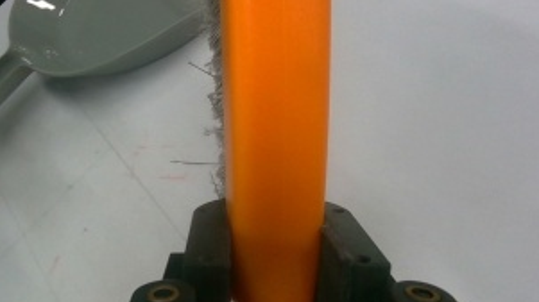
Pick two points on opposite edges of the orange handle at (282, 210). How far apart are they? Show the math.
Real span ~ 2.2 cm
Endpoints: (228, 210), (323, 210)
Span in the image = 323 - 228 = 95 px
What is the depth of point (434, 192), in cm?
19.1
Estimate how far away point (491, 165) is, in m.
0.185
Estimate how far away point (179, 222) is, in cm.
23.8
